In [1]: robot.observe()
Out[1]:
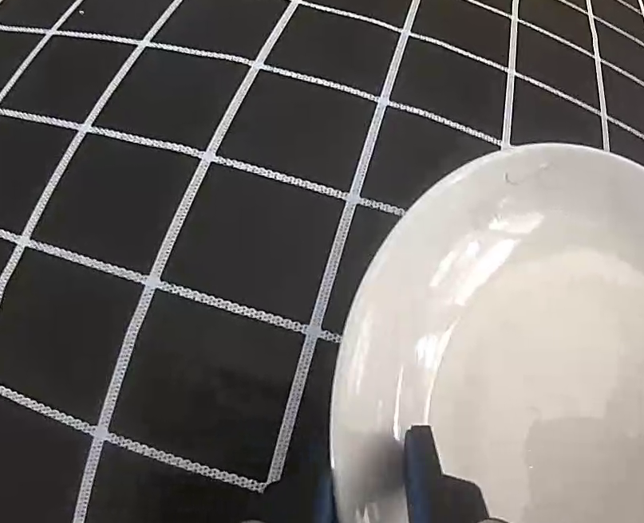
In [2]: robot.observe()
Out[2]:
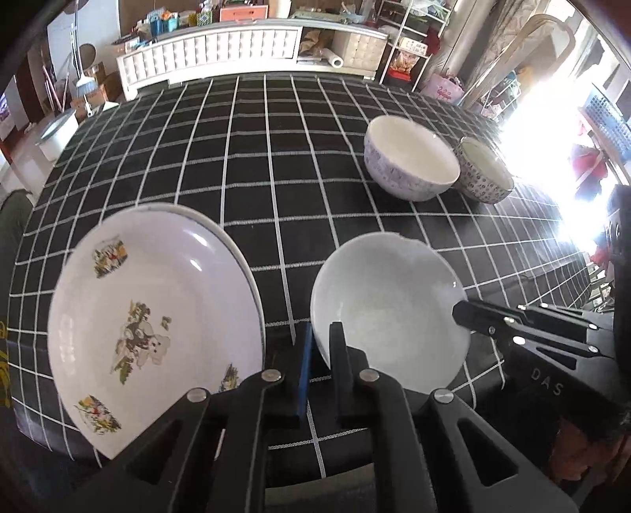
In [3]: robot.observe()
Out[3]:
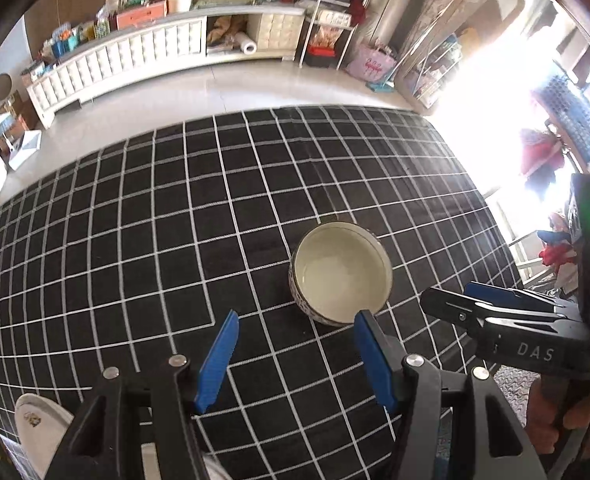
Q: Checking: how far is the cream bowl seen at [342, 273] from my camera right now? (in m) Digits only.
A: 0.248
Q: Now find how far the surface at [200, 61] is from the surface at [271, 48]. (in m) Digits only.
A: 0.451
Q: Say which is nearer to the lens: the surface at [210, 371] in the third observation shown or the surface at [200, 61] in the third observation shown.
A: surface at [210, 371] in the third observation shown
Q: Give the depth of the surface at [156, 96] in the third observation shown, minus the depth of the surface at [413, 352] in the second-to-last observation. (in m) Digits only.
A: 0.801
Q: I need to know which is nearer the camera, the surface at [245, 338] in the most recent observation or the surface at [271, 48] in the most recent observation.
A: surface at [245, 338] in the most recent observation
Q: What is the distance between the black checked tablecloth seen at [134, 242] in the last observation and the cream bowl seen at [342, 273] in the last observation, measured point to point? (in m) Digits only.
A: 0.245
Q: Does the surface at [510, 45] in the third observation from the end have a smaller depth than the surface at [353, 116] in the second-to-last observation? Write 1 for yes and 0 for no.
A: 1
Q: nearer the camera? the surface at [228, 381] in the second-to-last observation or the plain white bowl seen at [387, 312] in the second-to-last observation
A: surface at [228, 381] in the second-to-last observation
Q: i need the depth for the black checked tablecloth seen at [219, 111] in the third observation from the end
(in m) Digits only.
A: 0.170
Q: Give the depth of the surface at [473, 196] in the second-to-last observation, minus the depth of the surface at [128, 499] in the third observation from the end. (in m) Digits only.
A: 0.154
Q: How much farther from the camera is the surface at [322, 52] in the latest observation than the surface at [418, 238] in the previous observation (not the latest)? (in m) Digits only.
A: 0.978
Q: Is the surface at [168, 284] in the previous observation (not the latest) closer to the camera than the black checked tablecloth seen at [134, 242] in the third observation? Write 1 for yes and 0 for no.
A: 1
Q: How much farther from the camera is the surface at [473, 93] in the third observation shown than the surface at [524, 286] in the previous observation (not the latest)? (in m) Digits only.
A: 0.881
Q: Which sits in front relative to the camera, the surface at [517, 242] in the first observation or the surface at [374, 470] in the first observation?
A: surface at [374, 470] in the first observation
